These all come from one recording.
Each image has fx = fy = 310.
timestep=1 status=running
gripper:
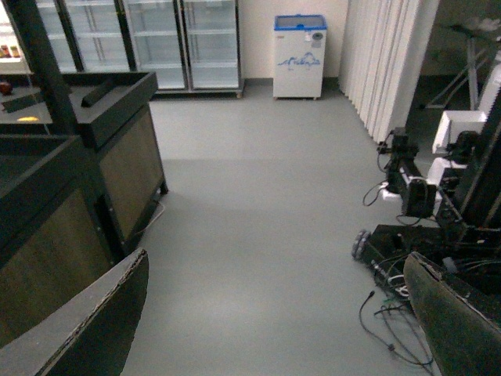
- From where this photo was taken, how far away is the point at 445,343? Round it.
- Estimated at 8 centimeters.
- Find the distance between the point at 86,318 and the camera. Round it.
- Looks like 7 centimeters.
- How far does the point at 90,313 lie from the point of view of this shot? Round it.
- That's 7 centimeters.
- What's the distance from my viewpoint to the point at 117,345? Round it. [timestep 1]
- Roughly 8 centimeters from the viewpoint.
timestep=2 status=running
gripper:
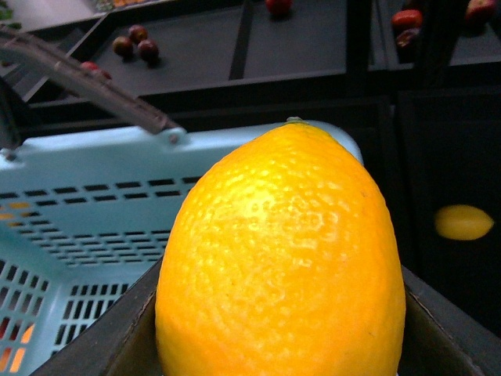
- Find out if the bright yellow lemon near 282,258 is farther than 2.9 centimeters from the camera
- yes
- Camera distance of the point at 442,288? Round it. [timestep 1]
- The camera is 8 centimeters from the point at 442,288.
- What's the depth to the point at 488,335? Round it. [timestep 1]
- 7 centimeters from the camera.
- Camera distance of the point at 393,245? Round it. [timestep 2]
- The camera is 7 centimeters from the point at 393,245.
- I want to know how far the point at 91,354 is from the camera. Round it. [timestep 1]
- 7 centimeters, roughly.
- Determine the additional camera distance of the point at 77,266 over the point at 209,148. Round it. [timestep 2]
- That's about 16 centimeters.
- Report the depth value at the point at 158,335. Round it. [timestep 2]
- The point at 158,335 sits about 7 centimeters away.
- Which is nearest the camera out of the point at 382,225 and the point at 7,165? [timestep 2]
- That would be the point at 382,225.
